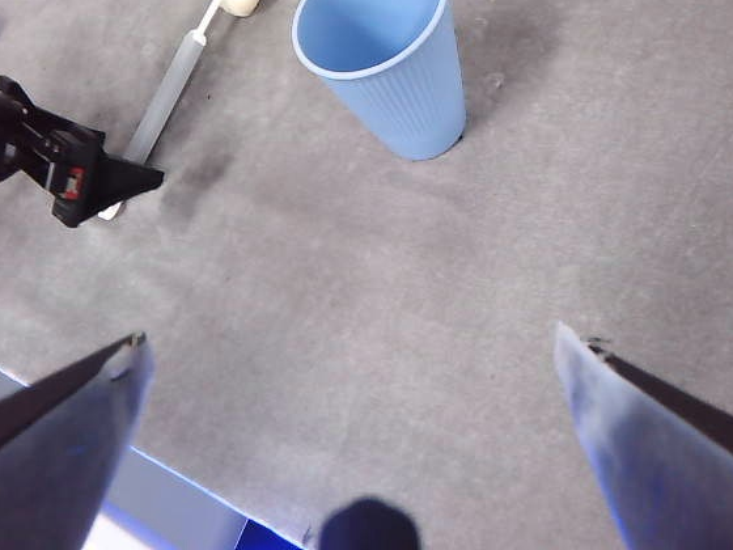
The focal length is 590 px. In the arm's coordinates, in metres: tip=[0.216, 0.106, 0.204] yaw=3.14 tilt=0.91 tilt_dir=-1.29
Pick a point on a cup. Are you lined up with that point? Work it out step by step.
Cup: pixel (382, 46)
Spot straight below the gripper: (487, 461)
Offset right in the picture ≈ -0.032 m
Offset up in the picture ≈ 0.234 m
Picture right, in the arm's axes = (cos(yaw), sin(yaw)) = (cos(3.14), sin(3.14)) = (-1.000, 0.002)
Picture up, in the arm's axes = (-sin(yaw), cos(yaw)) = (-0.002, -1.000)
Move = offset right × picture right + offset up × picture up = -0.032 × (-1.000, 0.002) + 0.234 × (-0.002, -1.000) = (0.032, -0.234) m
New position = tip + move = (0.216, 0.106) + (0.032, -0.234) = (0.248, -0.128) m
Length of the move = √(0.032² + (-0.234)²) = 0.236 m
Lined up (within 0.02 m)? 0.236 ≥ 0.02, so no
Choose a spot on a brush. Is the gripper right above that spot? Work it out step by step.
Brush: pixel (173, 85)
Spot straight below the gripper: (487, 461)
Offset right in the picture ≈ -0.220 m
Offset up in the picture ≈ 0.290 m
Picture right, in the arm's axes = (cos(yaw), sin(yaw)) = (cos(3.14), sin(3.14)) = (-1.000, 0.002)
Picture up, in the arm's axes = (-sin(yaw), cos(yaw)) = (-0.002, -1.000)
Move = offset right × picture right + offset up × picture up = -0.220 × (-1.000, 0.002) + 0.290 × (-0.002, -1.000) = (0.219, -0.290) m
New position = tip + move = (0.216, 0.106) + (0.219, -0.290) = (0.435, -0.184) m
Length of the move = √(0.219² + (-0.290)²) = 0.363 m
Lined up (within 0.02 m)? 0.363 ≥ 0.02, so no
